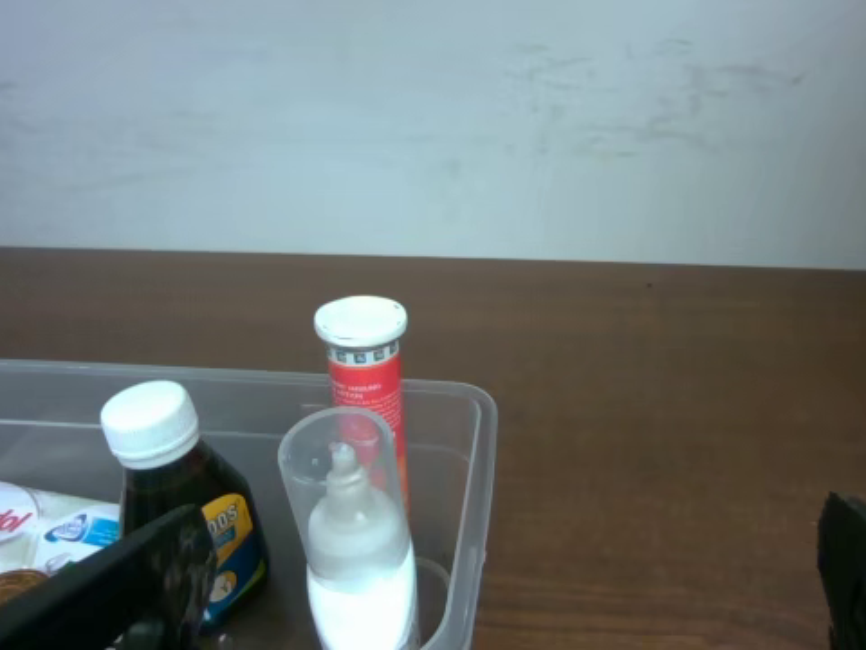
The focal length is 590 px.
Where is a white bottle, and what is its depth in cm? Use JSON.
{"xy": [359, 549], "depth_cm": 15.9}
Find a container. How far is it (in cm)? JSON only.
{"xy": [11, 430], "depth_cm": 29.8}
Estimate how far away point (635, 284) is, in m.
0.57
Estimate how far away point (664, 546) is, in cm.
30.2
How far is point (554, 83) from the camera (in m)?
0.54
